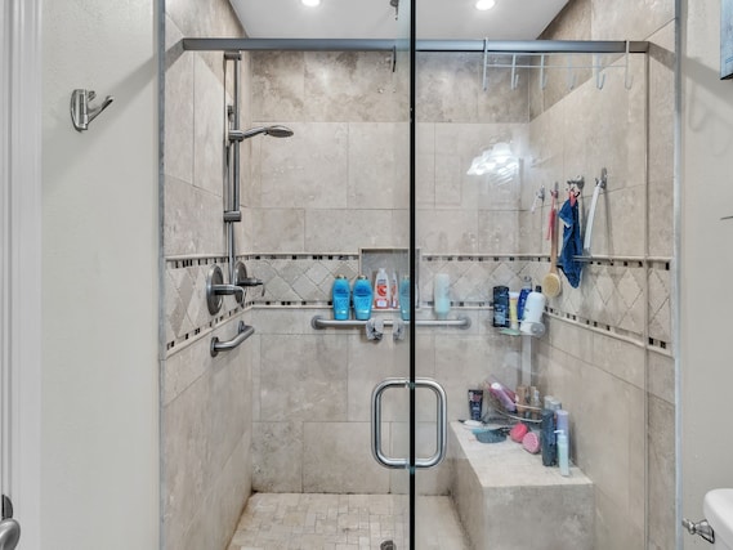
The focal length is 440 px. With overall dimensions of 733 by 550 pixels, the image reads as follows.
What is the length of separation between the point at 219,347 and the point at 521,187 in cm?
137

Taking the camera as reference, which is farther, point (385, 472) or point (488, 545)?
point (385, 472)

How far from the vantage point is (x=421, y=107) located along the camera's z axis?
1697 mm

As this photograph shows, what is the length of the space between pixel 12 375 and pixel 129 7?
3.06 feet

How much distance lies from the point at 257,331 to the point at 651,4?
2.12 m

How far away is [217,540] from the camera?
1824 millimetres

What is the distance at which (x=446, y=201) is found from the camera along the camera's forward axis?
5.98 ft

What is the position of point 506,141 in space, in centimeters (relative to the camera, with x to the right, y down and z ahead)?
(57, -55, 182)

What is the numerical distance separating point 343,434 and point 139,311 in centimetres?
151

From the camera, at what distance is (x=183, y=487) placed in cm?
146

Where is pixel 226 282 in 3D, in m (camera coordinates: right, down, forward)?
(-0.63, 0.03, 1.96)

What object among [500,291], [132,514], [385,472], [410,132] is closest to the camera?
[132,514]

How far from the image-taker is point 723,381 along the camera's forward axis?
1218mm

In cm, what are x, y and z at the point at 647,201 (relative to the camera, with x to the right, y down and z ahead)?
(89, -23, 143)

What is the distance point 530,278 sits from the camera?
1787 mm

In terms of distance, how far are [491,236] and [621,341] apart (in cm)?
61

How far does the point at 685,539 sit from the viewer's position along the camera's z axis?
4.25ft

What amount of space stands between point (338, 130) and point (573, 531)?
2060mm

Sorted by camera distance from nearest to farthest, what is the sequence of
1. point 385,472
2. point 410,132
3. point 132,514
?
point 132,514 < point 410,132 < point 385,472

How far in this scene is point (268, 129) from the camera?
2.02 m

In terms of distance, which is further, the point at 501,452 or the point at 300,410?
the point at 300,410

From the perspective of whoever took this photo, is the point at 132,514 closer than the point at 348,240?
Yes

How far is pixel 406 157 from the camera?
155 centimetres
